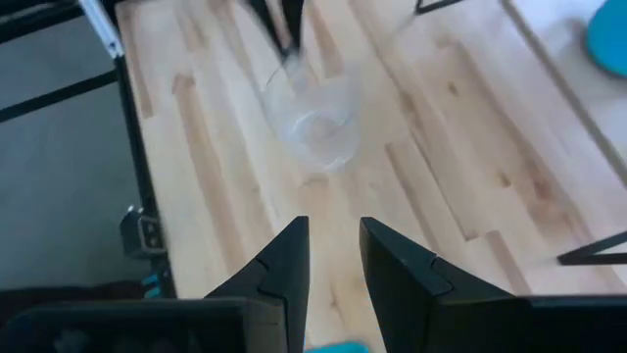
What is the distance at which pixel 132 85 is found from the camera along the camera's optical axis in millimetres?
501

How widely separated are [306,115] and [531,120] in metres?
0.311

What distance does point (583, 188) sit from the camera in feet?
1.319

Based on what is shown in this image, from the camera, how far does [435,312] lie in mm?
61

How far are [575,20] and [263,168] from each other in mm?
378

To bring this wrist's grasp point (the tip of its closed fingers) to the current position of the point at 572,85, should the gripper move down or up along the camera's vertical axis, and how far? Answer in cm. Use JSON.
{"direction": "up", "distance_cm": 10.0}

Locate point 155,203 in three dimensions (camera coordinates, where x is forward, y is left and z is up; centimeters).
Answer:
(44.1, 21.6, -3.8)

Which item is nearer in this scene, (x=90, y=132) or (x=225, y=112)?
(x=225, y=112)

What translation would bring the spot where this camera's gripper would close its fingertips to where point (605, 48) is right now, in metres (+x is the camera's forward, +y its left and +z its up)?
(0.164, -0.244, 0.128)

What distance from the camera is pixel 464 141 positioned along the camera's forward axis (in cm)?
43.3

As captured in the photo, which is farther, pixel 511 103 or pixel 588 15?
pixel 511 103

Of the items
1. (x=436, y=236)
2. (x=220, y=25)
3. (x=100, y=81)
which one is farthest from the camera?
(x=100, y=81)

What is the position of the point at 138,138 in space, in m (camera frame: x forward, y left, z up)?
(0.472, 0.256, 0.055)

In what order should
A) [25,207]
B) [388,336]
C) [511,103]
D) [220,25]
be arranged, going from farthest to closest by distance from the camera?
[25,207] → [220,25] → [511,103] → [388,336]

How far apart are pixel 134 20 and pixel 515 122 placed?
0.623m

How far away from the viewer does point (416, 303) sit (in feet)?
0.222

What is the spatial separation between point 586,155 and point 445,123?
0.600ft

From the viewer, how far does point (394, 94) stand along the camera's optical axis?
1.514 ft

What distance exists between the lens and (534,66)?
18.00 inches

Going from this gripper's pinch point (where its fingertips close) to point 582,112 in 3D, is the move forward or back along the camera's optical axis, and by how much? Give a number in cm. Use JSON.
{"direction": "forward", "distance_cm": 17.4}

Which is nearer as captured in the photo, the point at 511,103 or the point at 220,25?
the point at 511,103

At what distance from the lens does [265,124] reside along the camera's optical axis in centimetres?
46.4

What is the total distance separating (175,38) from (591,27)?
1.766 feet

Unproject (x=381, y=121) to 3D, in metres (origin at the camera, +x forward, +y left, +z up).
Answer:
(0.451, -0.099, 0.077)

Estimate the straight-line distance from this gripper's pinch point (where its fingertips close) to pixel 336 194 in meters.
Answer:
0.318

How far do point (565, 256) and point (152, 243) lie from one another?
1.642 feet

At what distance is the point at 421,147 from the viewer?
1.428 feet
